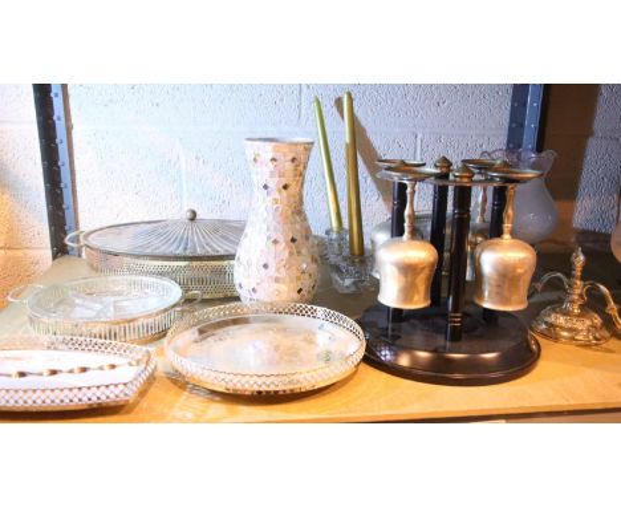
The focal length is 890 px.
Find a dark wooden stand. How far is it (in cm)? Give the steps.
Pixel: (449, 317)
Edge pixels: (449, 384), (451, 182)
Span in the image = sqrt((451 - 449)^2 + (384 - 182)^2) = 202 px
Real span ≈ 31.7 cm
Distance from the camera = focal length * real span / span in the image = 890 * 31.7 / 202 = 139.7 cm
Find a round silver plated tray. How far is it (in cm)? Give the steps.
Pixel: (266, 348)
Edge pixels: (165, 348), (364, 345)
Span in the image = sqrt((364 - 165)^2 + (348 - 345)^2) = 199 px
Real span ≈ 31.4 cm
Distance from the camera = focal length * real span / span in the image = 890 * 31.4 / 199 = 140.4 cm
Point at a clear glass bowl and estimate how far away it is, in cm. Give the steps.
Pixel: (105, 307)
Edge pixels: (9, 300), (199, 297)
Span in the image = sqrt((199 - 9)^2 + (300 - 297)^2) = 190 px
Real span ≈ 32.5 cm
Distance from the camera = focal length * real span / span in the image = 890 * 32.5 / 190 = 152.2 cm
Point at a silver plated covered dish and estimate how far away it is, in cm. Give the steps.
Pixel: (167, 251)
Edge pixels: (65, 242), (234, 258)
Span in the image = sqrt((234 - 65)^2 + (258 - 242)^2) = 170 px
Real span ≈ 31.2 cm
Distance from the camera = focal length * real span / span in the image = 890 * 31.2 / 170 = 163.3 cm
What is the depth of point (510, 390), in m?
1.332
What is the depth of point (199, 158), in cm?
191.4
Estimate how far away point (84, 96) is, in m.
1.865
